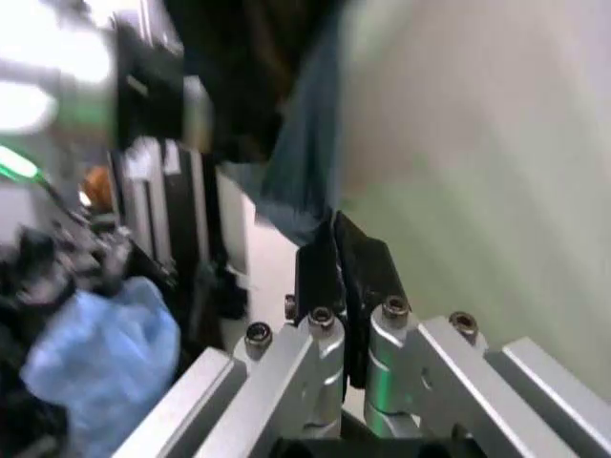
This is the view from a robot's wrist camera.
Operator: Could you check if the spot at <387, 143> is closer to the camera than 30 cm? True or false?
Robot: False
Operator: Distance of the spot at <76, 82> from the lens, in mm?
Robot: 188 mm
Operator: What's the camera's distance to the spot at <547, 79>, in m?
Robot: 0.341 m
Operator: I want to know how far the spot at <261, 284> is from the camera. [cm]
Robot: 79.9 cm
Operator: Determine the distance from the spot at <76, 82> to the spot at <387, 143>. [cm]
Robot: 41.1 cm
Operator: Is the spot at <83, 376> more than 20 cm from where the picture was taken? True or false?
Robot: True
